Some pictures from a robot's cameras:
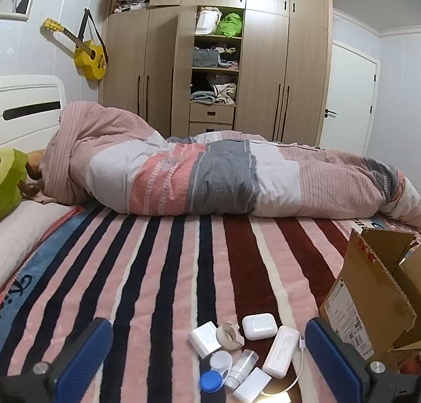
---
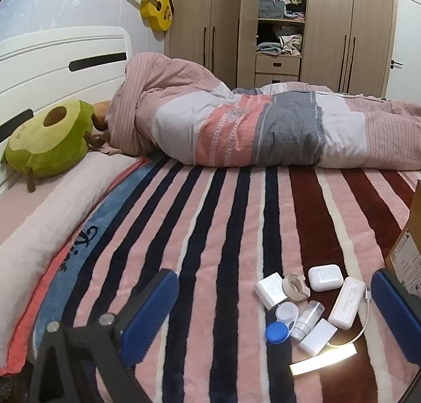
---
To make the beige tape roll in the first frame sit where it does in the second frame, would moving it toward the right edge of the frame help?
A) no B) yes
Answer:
B) yes
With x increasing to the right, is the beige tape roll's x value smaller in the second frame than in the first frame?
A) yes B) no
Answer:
B) no
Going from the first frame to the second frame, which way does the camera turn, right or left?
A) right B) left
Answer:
B) left
